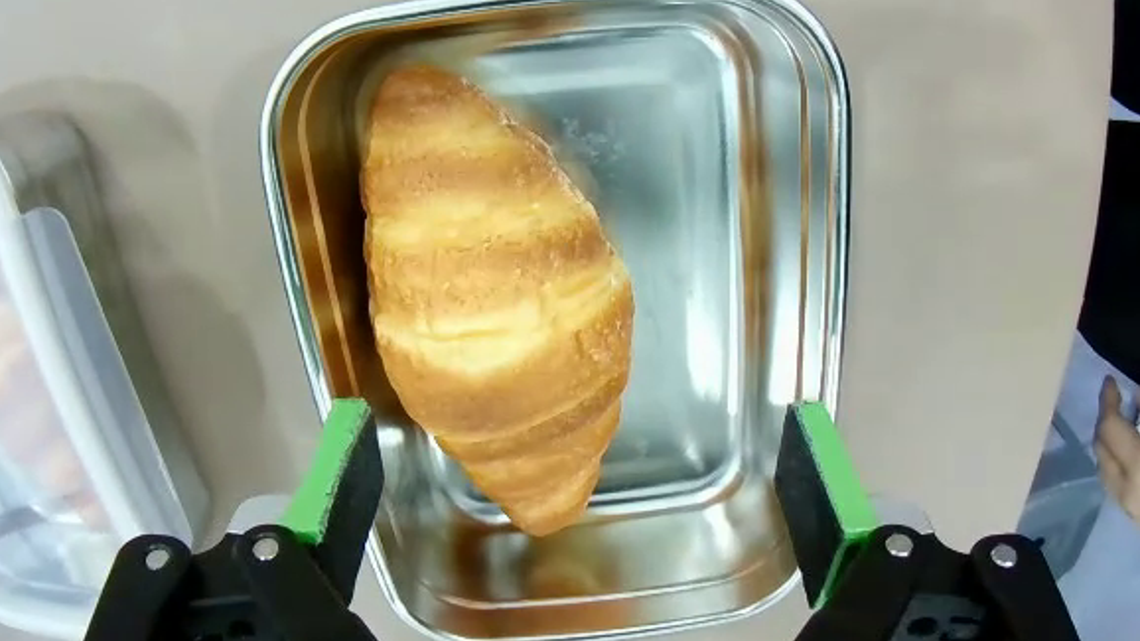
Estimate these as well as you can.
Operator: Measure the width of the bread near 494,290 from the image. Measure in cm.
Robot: 6.7 centimeters.
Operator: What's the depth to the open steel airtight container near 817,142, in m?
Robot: 0.156 meters.
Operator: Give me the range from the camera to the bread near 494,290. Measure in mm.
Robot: 164 millimeters.
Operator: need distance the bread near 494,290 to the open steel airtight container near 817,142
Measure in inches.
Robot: 3.2 inches.
